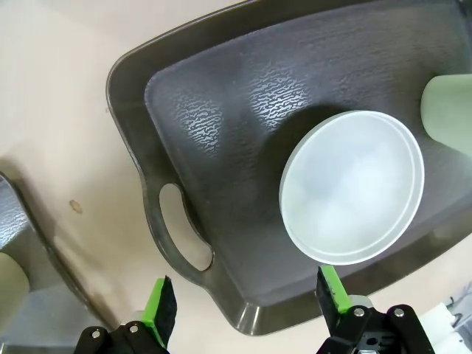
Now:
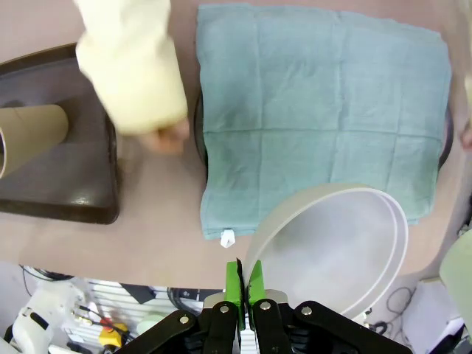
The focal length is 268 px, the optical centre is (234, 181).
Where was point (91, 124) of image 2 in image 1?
[45, 265]
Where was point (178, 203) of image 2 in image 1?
[194, 321]
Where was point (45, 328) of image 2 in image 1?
out of view
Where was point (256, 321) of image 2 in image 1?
on the gripper
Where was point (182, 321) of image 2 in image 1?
on the gripper
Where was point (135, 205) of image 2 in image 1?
hidden
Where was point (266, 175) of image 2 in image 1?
[299, 258]
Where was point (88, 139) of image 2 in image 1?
[52, 281]
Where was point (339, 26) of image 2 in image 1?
out of view
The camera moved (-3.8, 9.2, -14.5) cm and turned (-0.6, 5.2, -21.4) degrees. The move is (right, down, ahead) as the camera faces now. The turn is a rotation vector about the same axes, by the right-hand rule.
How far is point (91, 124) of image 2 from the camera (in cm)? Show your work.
Match in image 1: (45, 265)
Lens distortion: too large to triangulate
Estimated depth ≈ 36.5 cm
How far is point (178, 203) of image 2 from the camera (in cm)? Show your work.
Match in image 1: (194, 321)
Lens distortion: too large to triangulate
Estimated depth ≈ 41.6 cm
